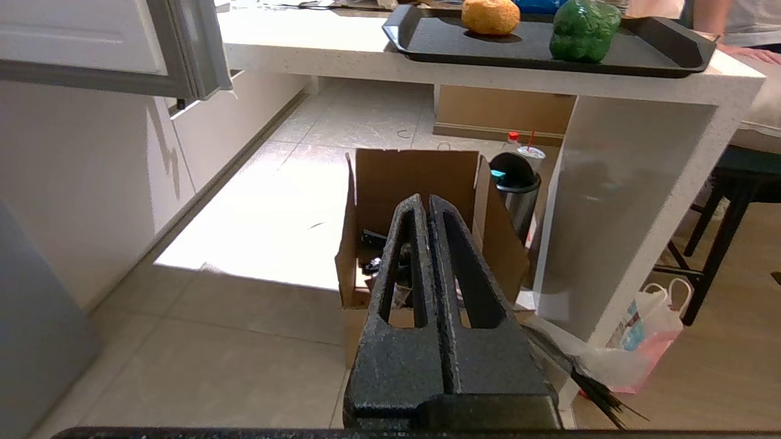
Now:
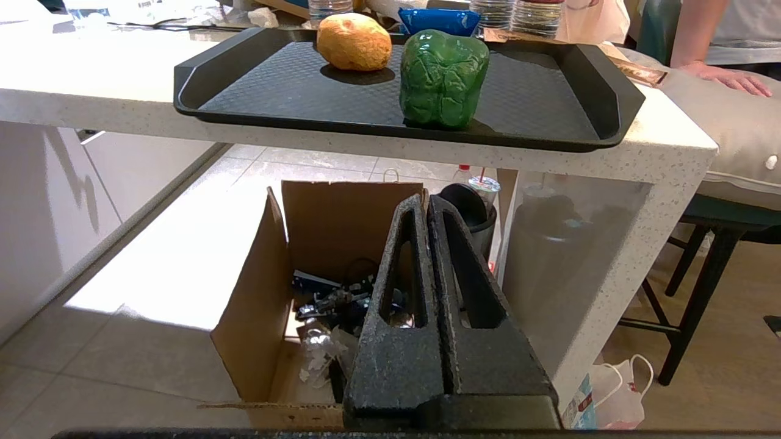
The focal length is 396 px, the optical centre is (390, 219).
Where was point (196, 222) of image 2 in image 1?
[257, 194]
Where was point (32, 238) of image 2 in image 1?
[135, 200]
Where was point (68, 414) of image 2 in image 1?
[179, 347]
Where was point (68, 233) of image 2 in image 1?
[158, 198]
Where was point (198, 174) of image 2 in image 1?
[251, 154]
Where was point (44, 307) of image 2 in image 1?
[136, 265]
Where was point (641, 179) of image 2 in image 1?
[710, 102]
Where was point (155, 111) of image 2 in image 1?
[363, 58]
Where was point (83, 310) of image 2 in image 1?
[172, 267]
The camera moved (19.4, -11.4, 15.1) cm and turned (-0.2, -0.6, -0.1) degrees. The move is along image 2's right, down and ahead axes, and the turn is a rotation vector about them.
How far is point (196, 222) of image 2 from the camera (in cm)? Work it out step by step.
Same point in image 1: (257, 194)
Lens distortion: small
Corrected for the turn = (257, 194) rotated by (0.2, 0.6, 0.1) degrees = (262, 192)
Shift in x = 262 - 196 = 66 px
Pixels from centre = 262 - 390 = -128 px
Depth = (focal length * move right - pixels from centre * move ahead) / shift = (396 * 19.4 - (-128) * 15.1) / 66 = (7682.4 - (-1932.8)) / 66 = 9615.2 / 66 = 145.7 cm
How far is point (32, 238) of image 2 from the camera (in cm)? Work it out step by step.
Same point in image 1: (135, 200)
Lens distortion: small
Corrected for the turn = (135, 200) rotated by (0.2, 0.6, 0.1) degrees = (141, 198)
Shift in x = 141 - 32 = 109 px
Pixels from centre = 141 - 390 = -249 px
Depth = (focal length * move right - pixels from centre * move ahead) / shift = (396 * 19.4 - (-249) * 15.1) / 109 = (7682.4 - (-3759.9)) / 109 = 11442.3 / 109 = 105.0 cm
